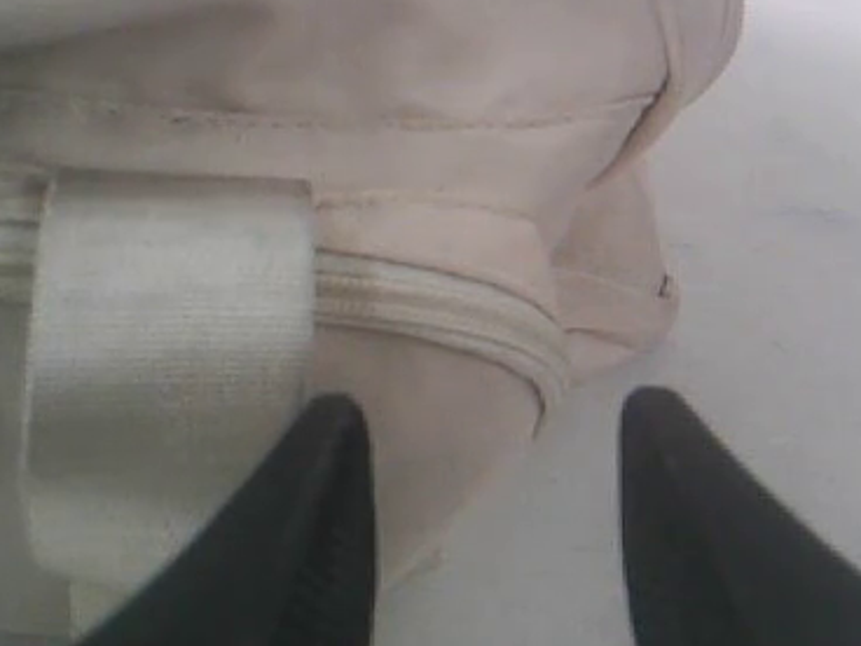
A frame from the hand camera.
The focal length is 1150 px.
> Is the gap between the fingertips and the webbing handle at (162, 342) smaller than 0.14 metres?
Yes.
